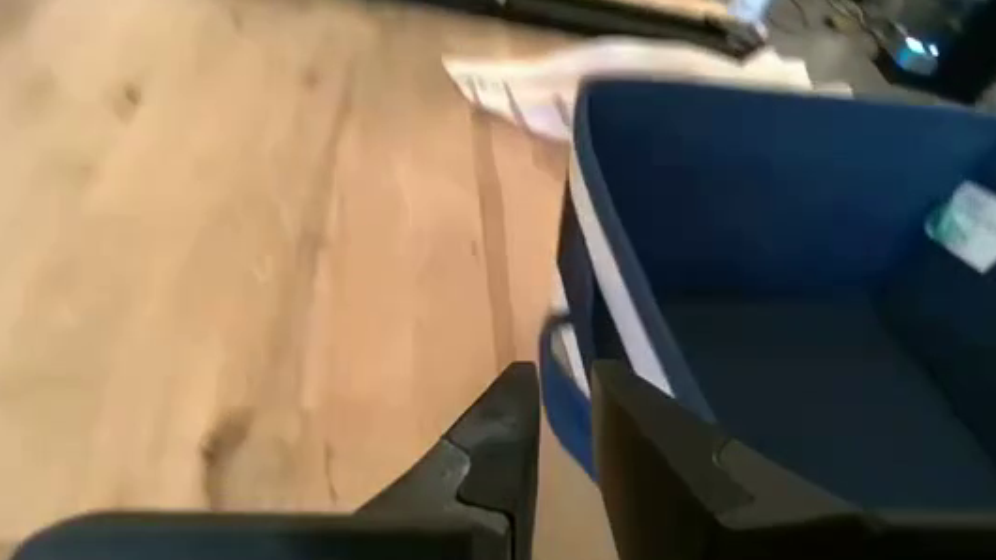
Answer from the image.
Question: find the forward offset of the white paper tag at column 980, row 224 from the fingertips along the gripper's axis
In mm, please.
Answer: approx. 246 millimeters

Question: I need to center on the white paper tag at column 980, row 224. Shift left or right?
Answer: right

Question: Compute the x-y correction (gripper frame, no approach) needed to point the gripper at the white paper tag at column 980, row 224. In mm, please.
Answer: 265 millimeters right; 28 millimeters down

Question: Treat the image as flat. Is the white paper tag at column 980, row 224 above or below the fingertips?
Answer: above

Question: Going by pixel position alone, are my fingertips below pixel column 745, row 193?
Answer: yes

